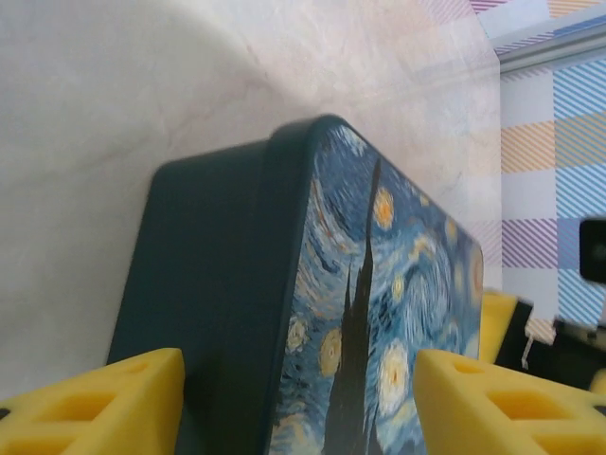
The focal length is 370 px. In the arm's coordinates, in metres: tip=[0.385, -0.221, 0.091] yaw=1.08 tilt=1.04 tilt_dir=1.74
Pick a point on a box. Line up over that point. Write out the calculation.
Box: pixel (284, 313)
Where the gripper would land: (300, 369)
Offset right in the picture ≈ -0.013 m
Offset up in the picture ≈ 0.016 m
Picture right, in the arm's axes = (cos(yaw), sin(yaw)) = (cos(1.08), sin(1.08)) = (0.471, 0.882)
Picture up, in the arm's axes = (-sin(yaw), cos(yaw)) = (-0.882, 0.471)
Move = offset right × picture right + offset up × picture up = -0.013 × (0.471, 0.882) + 0.016 × (-0.882, 0.471) = (-0.020, -0.004) m
Goal = tip + move = (0.385, -0.221) + (-0.020, -0.004) = (0.365, -0.225) m
Length of the move = √((-0.020)² + (-0.004)²) = 0.02040 m
Lined up already (within 0.02 m)? 0.02040 ≥ 0.02, so no
